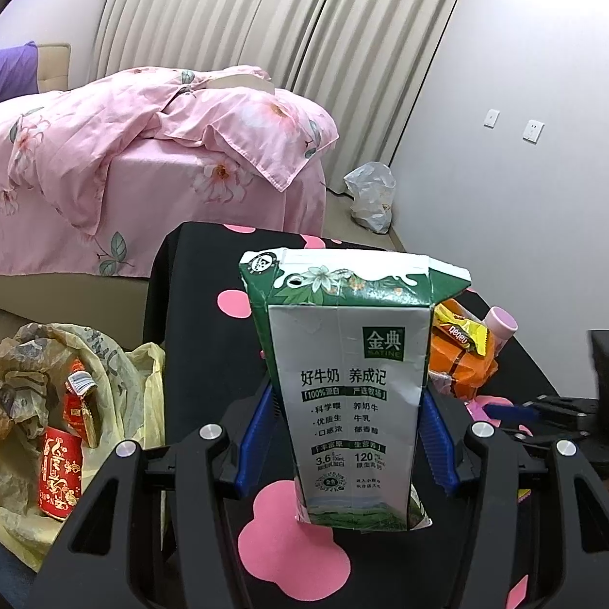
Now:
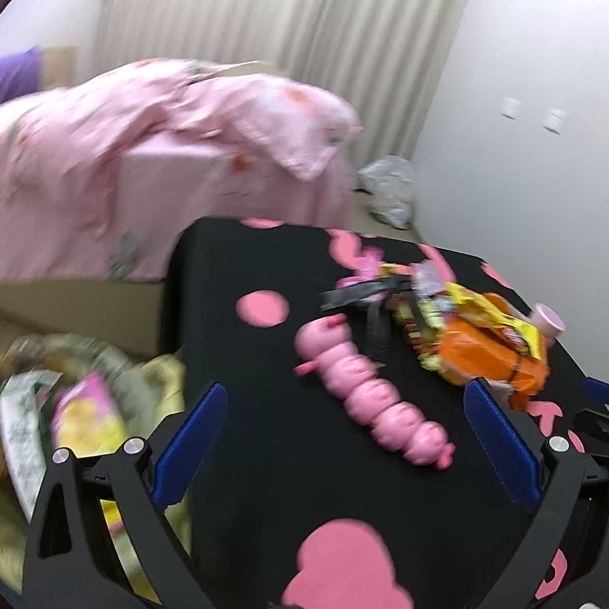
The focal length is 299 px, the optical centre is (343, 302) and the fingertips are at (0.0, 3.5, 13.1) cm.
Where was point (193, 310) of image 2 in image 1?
[175, 304]
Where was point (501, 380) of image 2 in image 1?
[442, 372]
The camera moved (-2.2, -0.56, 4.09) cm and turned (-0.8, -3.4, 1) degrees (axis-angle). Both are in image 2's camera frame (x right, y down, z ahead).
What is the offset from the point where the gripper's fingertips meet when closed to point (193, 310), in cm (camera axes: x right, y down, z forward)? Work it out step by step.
In image 1: (175, 304)
Lens distortion: too large to triangulate
Estimated depth ≈ 23.0 cm
Right of the camera ≈ -12.7 cm
Down from the camera ≈ 0.7 cm
Offset = (right, down, depth) - fingertips = (-12.7, 0.7, 23.0) - (0.0, 3.5, 13.1) = (-12.7, -2.8, 9.9) cm
Would the fingertips close on that exact spot? no
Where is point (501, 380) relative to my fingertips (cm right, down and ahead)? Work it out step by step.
In image 1: (442, 372)
Lens distortion: too large to triangulate
Estimated depth ≈ 23.1 cm
Right of the camera ≈ 14.0 cm
Down from the camera ≈ 7.0 cm
Offset = (right, down, depth) - fingertips = (14.0, 7.0, 23.1) - (0.0, 3.5, 13.1) = (14.0, 3.5, 10.0) cm
Would the fingertips close on that exact spot? no
